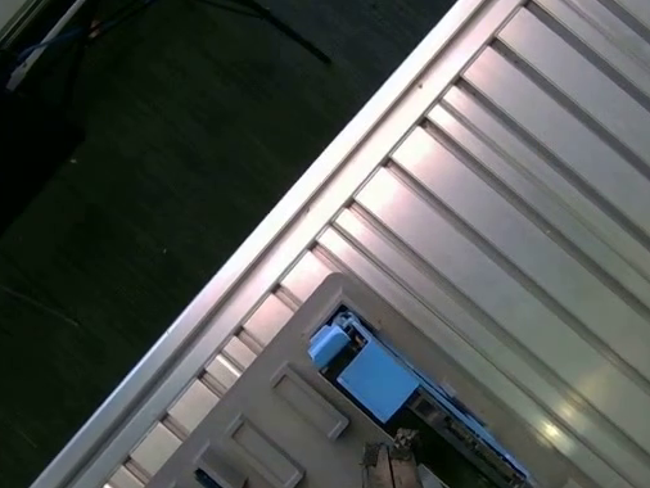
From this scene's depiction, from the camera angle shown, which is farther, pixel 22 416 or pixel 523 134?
pixel 22 416

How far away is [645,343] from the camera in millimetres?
342

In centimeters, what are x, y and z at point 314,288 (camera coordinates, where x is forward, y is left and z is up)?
(35.4, 0.7, -3.1)

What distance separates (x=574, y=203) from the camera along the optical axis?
34.9 centimetres

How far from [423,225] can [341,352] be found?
0.176m

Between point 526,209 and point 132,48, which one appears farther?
point 132,48

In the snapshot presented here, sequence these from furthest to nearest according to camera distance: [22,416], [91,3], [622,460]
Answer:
[22,416] > [91,3] > [622,460]

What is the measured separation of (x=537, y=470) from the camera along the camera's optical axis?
0.337 m

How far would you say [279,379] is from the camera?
1.111 ft

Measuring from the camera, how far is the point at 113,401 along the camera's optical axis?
13.97 inches

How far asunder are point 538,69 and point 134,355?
1058 millimetres

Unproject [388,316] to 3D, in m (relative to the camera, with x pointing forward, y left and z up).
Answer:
(0.348, -0.044, -0.050)

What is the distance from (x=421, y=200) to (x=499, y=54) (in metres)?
0.119

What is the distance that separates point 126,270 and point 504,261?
0.995 meters

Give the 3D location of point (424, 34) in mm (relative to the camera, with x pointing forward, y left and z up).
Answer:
(1127, -223, 469)

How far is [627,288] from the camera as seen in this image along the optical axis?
345 millimetres

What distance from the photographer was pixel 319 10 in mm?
1144

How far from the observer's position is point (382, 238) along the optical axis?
14.03 inches

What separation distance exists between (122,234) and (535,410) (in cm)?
102.9

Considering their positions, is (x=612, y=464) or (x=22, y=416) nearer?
(x=612, y=464)

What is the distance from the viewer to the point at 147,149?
3.834 feet

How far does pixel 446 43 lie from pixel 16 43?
1.028 metres

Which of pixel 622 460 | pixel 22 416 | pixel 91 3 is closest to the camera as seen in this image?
pixel 622 460
